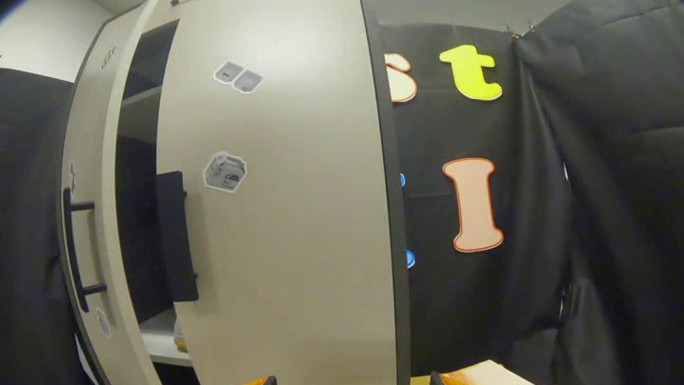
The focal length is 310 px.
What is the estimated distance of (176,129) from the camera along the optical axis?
0.275 m

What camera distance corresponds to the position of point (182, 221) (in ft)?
0.790

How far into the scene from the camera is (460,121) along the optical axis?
2.976 feet

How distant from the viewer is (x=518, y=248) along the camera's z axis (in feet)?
2.714

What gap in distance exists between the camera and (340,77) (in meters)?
0.313

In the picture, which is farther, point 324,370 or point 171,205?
point 324,370

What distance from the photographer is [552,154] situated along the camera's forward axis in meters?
0.839

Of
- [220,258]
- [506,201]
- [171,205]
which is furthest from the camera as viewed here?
[506,201]

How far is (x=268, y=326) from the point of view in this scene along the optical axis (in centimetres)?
27.5

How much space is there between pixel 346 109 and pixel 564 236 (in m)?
0.851

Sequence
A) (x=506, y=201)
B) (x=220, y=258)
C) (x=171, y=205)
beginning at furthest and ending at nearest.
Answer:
(x=506, y=201)
(x=220, y=258)
(x=171, y=205)

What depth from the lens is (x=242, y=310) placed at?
0.273 meters

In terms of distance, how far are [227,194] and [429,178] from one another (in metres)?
0.665

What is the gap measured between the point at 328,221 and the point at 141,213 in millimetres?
508

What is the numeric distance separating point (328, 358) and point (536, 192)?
0.888 meters

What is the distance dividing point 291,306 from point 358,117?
230 millimetres

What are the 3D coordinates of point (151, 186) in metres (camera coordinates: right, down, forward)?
(-0.445, -0.041, 0.619)

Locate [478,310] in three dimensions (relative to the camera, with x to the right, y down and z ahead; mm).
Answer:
(417, 385, 785)

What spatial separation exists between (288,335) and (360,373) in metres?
0.098

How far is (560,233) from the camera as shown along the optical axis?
766mm

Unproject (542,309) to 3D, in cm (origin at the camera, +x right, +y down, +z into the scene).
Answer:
(62.6, 37.3, 72.3)

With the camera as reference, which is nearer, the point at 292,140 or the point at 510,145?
the point at 292,140

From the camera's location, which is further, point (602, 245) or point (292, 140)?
point (602, 245)
